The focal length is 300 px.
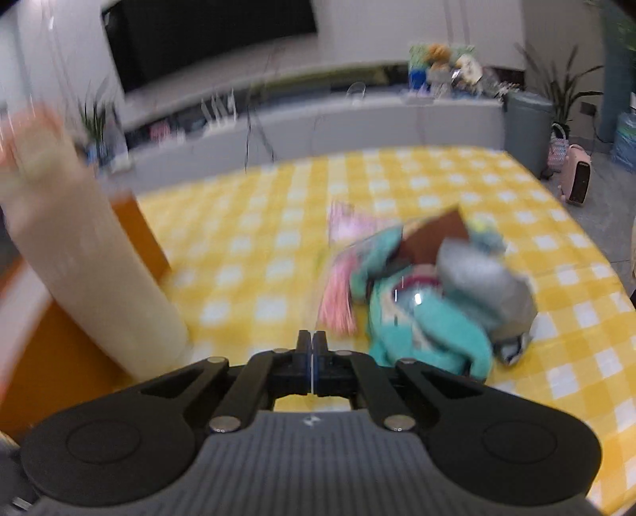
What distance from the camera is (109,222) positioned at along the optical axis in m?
0.167

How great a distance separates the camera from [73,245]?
139 mm

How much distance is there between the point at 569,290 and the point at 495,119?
1.340m

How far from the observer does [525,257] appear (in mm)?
256

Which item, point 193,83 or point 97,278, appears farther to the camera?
point 193,83

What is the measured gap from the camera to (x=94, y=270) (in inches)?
6.15

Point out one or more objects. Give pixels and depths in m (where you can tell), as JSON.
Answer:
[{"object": "brown card", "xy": [433, 237], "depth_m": 0.258}, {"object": "teal plush", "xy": [429, 329], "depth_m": 0.186}, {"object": "pink lid", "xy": [38, 124]}, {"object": "orange box wall", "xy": [143, 234], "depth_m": 0.305}]

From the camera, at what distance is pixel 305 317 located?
0.260 m

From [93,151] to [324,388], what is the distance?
2360 mm

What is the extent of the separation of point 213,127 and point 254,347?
1.487m

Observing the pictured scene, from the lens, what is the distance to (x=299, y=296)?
28.0 cm

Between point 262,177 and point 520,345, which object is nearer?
point 520,345

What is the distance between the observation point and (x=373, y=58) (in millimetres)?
1229

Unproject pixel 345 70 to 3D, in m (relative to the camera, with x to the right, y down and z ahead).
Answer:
(0.165, -1.025, 1.301)

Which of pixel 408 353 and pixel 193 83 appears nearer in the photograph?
pixel 408 353

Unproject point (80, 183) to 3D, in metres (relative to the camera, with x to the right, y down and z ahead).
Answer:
(-0.145, -0.052, 0.137)

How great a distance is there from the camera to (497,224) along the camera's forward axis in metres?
0.303

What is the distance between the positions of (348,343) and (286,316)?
0.210 ft
